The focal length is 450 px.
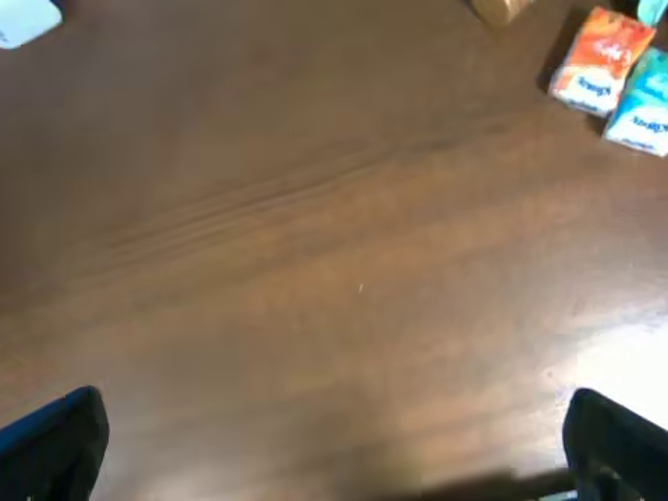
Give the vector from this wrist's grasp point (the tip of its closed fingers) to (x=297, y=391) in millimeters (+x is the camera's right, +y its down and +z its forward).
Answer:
(-36, 109, 363)

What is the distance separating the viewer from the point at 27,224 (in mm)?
529

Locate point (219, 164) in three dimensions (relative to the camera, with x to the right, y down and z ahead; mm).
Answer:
(-125, -93, 490)

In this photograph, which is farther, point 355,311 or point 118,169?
point 118,169

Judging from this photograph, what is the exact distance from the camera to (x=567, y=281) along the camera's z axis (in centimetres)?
41.9

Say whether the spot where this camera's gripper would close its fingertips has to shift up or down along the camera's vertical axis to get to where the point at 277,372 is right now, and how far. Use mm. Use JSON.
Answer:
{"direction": "down", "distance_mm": 90}

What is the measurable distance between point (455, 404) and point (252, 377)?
20.4cm

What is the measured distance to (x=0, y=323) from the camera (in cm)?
52.6

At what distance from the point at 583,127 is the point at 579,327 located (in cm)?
18.8

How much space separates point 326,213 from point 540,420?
0.28 meters

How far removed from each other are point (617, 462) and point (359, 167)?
40.3 cm

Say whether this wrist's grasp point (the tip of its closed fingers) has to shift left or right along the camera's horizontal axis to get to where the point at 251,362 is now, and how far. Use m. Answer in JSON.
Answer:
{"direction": "left", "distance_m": 0.084}

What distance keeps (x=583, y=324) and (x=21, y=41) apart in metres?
0.66

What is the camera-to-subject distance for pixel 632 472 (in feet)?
0.24

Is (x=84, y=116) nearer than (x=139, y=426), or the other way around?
(x=139, y=426)

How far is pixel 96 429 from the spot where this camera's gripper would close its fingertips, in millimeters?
48

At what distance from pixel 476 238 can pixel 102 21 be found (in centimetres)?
49.7

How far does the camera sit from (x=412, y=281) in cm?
44.5

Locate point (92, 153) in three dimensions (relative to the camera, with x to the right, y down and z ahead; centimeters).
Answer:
(-28.1, -11.3, 51.9)

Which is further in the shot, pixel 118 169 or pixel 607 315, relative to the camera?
pixel 118 169

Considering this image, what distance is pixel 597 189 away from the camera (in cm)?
42.0

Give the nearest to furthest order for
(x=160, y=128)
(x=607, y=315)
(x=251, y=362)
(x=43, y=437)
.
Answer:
(x=43, y=437) < (x=607, y=315) < (x=251, y=362) < (x=160, y=128)

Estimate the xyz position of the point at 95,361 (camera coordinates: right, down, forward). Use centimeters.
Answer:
(-26.7, 12.4, 50.0)

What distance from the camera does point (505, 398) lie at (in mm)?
422

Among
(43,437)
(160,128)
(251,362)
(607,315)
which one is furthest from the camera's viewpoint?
(160,128)

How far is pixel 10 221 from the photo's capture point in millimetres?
534

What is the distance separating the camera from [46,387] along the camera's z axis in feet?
1.67
